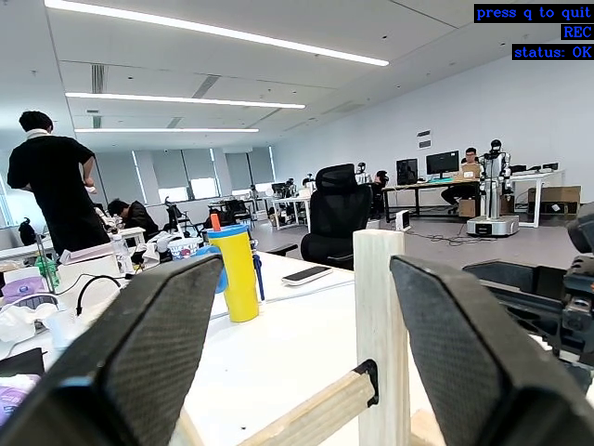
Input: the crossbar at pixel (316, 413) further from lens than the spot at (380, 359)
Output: no
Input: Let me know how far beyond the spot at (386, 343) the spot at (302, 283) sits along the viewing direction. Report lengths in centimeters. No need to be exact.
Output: 59
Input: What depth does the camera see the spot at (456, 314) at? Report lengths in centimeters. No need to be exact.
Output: 6
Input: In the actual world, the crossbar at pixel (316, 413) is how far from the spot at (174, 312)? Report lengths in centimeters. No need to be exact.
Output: 13
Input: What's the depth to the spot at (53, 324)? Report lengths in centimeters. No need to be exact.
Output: 57
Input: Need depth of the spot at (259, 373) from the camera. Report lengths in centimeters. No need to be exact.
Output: 43
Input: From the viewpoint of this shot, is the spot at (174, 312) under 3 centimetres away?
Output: no
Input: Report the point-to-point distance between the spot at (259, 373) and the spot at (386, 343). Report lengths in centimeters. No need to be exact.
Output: 31
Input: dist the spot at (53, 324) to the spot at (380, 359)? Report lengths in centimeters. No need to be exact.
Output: 69
